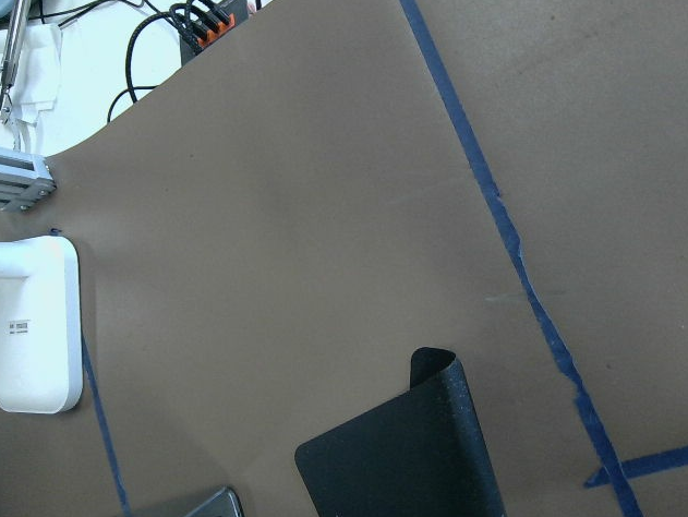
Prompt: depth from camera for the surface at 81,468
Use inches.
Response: 19.0 inches

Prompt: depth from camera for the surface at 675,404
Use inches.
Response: 11.1 inches

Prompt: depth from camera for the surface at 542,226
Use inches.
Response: 12.4 inches

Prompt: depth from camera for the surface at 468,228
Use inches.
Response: 13.2 inches

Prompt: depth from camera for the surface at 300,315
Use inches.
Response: 15.2 inches

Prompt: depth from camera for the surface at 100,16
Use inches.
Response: 25.3 inches

